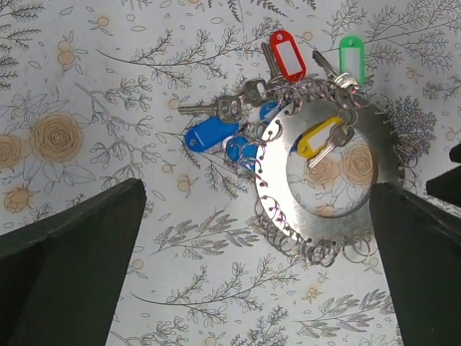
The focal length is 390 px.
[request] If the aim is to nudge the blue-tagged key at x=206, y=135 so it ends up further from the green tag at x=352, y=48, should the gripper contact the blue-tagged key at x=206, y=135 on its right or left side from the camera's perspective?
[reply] right
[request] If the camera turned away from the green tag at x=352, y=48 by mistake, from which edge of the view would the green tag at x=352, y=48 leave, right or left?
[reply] right
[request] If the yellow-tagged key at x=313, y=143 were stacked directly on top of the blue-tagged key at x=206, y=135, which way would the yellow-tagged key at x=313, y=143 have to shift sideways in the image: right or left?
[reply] left
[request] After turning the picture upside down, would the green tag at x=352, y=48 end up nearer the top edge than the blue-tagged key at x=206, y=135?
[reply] no
